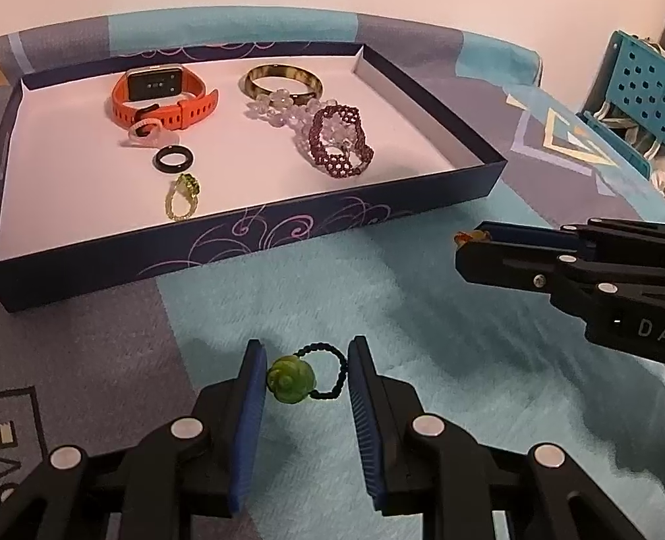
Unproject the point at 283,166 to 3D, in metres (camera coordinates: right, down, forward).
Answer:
(-0.029, -0.061, 0.235)

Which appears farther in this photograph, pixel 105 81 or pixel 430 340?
pixel 105 81

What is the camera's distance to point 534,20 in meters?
0.501

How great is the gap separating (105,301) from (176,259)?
3.7cm

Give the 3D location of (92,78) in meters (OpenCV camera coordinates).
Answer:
(-0.173, -0.138, 0.232)

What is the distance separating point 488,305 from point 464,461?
0.146m

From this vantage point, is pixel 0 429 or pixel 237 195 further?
pixel 237 195

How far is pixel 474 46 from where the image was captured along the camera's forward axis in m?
0.469

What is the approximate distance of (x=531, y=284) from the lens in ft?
0.479

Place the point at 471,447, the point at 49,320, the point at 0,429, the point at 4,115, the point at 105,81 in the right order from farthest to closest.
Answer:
1. the point at 105,81
2. the point at 4,115
3. the point at 49,320
4. the point at 0,429
5. the point at 471,447

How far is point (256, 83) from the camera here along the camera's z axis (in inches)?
11.67

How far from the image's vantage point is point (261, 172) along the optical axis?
0.226 meters

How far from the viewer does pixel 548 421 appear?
0.163 m

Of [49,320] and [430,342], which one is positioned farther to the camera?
[430,342]

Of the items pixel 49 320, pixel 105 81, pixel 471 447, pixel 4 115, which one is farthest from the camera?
pixel 105 81

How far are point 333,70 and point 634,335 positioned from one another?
1.064 ft

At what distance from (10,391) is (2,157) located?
0.414 ft

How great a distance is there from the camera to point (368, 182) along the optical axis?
9.62 inches

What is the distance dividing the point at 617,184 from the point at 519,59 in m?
0.289

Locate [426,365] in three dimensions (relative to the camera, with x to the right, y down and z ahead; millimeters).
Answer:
(41, 42, 171)

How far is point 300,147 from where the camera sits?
0.251 meters

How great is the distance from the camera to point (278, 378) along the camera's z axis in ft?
0.399

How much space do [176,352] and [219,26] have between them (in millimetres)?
304
